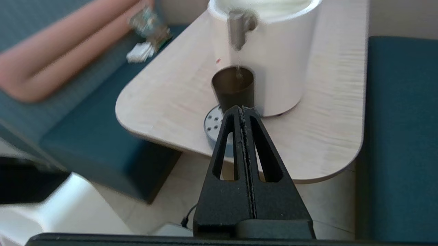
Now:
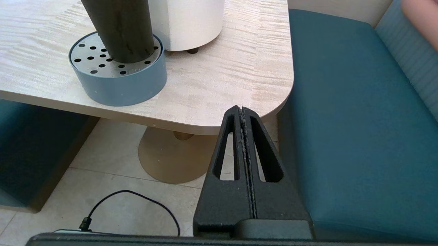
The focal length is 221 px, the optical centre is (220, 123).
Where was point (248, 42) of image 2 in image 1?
[324, 104]
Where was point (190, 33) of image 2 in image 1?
[278, 105]
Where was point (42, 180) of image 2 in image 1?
[155, 182]
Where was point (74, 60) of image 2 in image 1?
[207, 129]
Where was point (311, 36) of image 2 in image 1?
[399, 67]
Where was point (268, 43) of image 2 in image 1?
[342, 105]
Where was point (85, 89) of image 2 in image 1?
[211, 146]
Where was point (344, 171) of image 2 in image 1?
[424, 219]
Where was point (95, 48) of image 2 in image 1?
[217, 119]
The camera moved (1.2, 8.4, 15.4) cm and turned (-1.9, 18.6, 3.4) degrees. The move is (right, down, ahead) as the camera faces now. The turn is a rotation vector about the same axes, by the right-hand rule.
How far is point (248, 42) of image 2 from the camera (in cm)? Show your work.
In image 1: (324, 104)
Lens distortion: small
Corrected for the turn = (324, 104) rotated by (1.9, -18.6, -3.4) degrees = (244, 95)
Shift in y = 95 - 42 = 53 px
Pixels from centre = 95 - 123 = -28 px
Depth = (focal length * move down - pixels from centre * move ahead) / shift = (221 * 8.4 - (-28) * 15.4) / 53 = (1856.4 - (-431.2)) / 53 = 2287.6 / 53 = 43.2 cm
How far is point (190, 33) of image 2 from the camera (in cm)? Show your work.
In image 1: (278, 105)
Lens distortion: small
Corrected for the turn = (278, 105) rotated by (1.9, -18.6, -3.4) degrees = (204, 97)
Shift in y = 97 - 33 = 64 px
Pixels from centre = 97 - 123 = -26 px
Depth = (focal length * move down - pixels from centre * move ahead) / shift = (221 * 8.4 - (-26) * 15.4) / 64 = (1856.4 - (-400.4)) / 64 = 2256.8 / 64 = 35.3 cm
